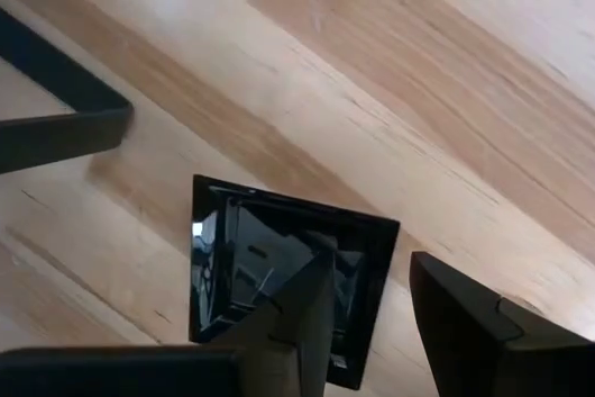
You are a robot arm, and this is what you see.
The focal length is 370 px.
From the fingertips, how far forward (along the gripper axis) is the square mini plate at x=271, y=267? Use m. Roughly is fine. 0.02 metres.
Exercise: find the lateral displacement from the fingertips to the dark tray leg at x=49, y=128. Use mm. Left: 88 millimetres.
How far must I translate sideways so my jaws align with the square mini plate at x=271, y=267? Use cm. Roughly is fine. Left: 4 centimetres.
